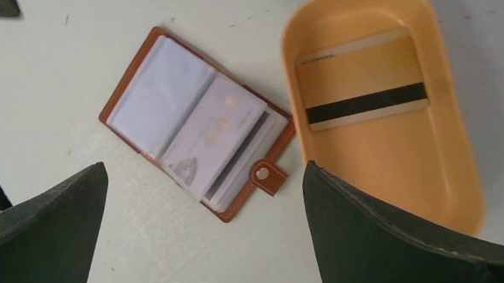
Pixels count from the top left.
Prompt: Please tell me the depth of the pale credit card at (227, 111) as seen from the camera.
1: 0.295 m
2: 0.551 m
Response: 1

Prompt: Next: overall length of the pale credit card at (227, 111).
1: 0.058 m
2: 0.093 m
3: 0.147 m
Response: 2

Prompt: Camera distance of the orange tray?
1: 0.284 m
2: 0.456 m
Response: 1

